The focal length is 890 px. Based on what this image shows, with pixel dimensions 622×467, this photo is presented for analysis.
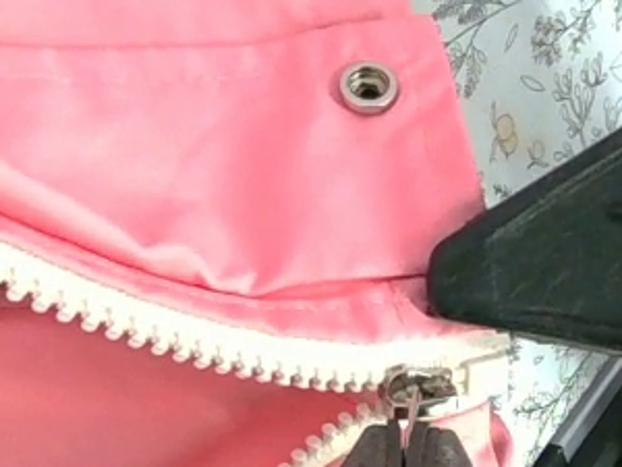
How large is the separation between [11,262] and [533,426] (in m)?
0.228

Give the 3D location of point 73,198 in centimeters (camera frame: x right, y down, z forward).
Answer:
(-3.8, -0.5, 15.5)

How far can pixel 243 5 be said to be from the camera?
6.97 inches

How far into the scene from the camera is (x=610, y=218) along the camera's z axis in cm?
15.0

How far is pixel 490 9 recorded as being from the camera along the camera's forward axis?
29.4cm

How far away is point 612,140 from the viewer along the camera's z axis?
0.153 meters

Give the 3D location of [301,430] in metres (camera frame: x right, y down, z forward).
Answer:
(-0.001, 0.036, 0.160)

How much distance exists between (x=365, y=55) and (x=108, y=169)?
50mm

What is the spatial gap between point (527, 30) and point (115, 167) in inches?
7.55

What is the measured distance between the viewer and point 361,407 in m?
0.151

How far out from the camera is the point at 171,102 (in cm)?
16.8

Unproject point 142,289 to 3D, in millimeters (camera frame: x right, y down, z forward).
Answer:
(-26, 9, 145)

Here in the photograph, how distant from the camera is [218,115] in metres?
0.166

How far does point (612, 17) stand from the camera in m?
0.342

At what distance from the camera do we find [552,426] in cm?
32.7

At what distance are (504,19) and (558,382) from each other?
5.27 inches
